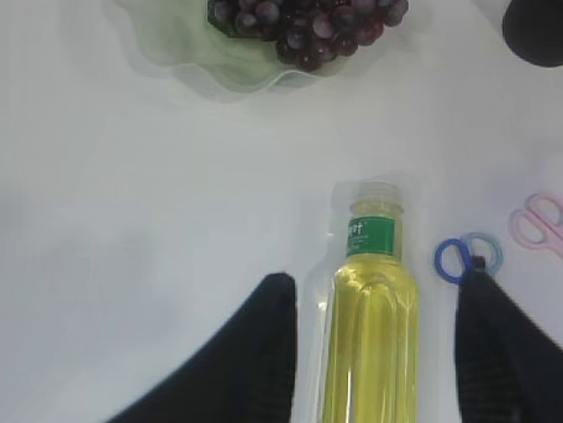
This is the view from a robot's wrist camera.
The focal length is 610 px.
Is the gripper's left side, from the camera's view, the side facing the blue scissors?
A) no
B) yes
A

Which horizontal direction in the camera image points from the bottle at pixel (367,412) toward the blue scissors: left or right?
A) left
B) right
B

